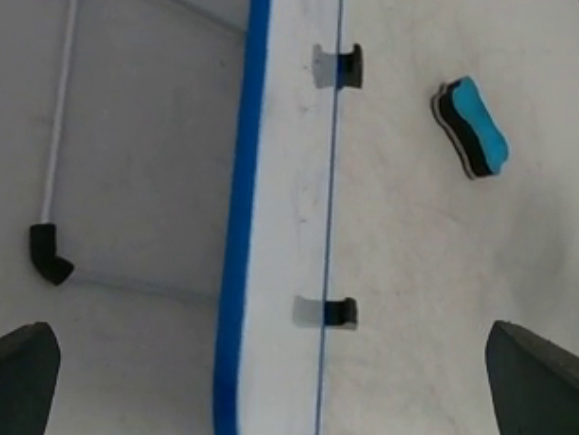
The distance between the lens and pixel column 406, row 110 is 51.0 cm.
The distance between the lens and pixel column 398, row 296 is 46.6 cm.
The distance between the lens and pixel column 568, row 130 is 69.4 cm.
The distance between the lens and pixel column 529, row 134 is 63.5 cm.
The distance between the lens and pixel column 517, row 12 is 66.2 cm.
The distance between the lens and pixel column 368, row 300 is 44.4 cm.
